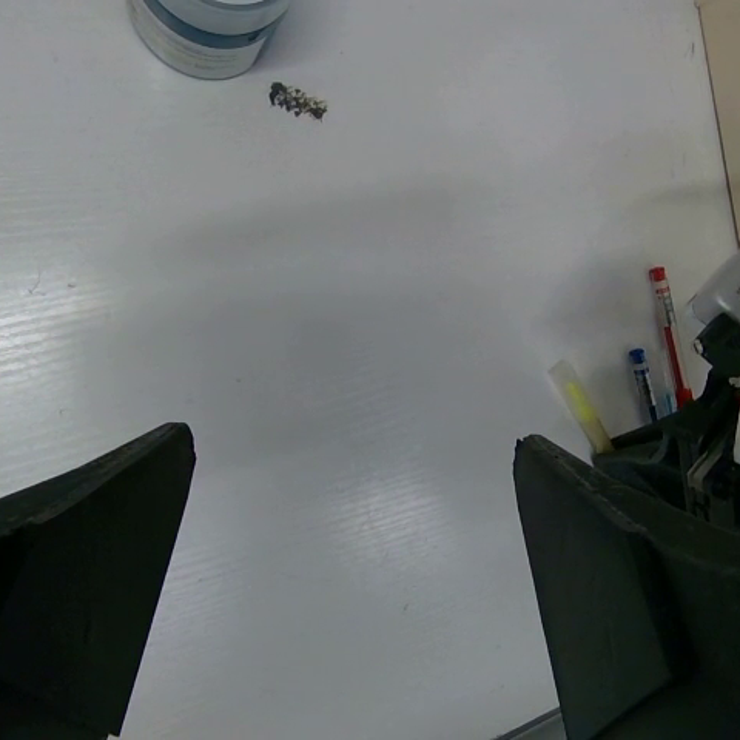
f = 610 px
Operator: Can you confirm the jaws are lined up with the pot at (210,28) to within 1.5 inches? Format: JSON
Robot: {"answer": false}
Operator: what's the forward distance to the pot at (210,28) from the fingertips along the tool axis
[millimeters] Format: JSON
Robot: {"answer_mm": 160}
